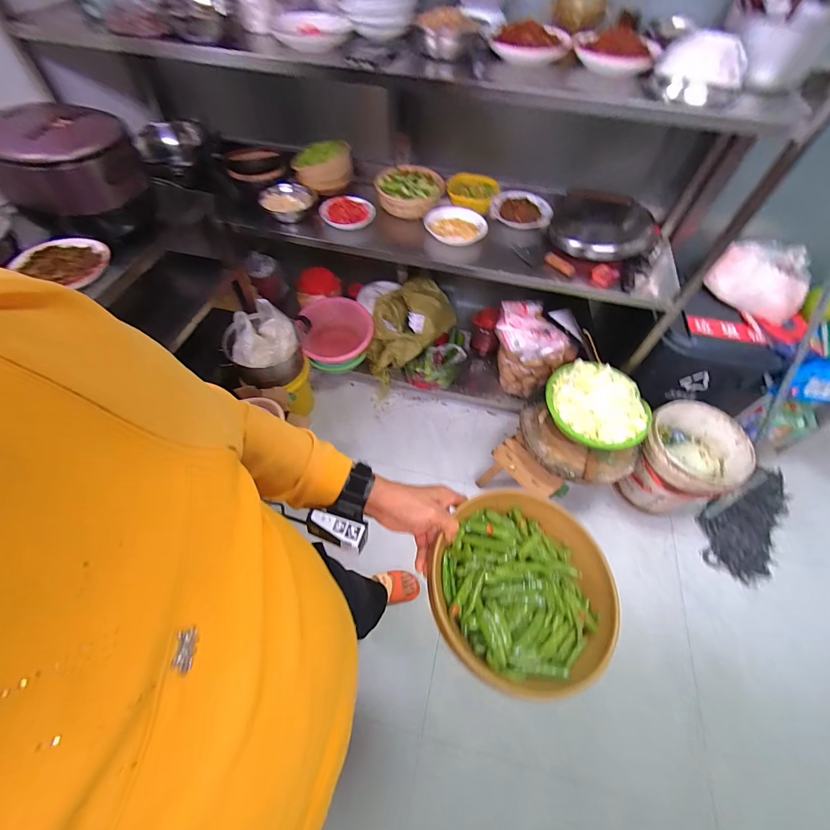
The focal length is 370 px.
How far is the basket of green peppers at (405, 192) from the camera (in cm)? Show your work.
Edges: (374, 186), (445, 186)
Actual size: about 24.1 cm
Apparent size = 445 - 374 = 71 px
Distance = focal length * actual size / apparent size = 370 * 24.1 / 71 = 125.6 cm
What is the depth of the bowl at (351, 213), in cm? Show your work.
Edges: (318, 209), (376, 215)
Actual size: about 19.2 cm
Apparent size = sqrt((376 - 318)^2 + (215 - 209)^2) = 58 px
Distance = focal length * actual size / apparent size = 370 * 19.2 / 58 = 122.5 cm
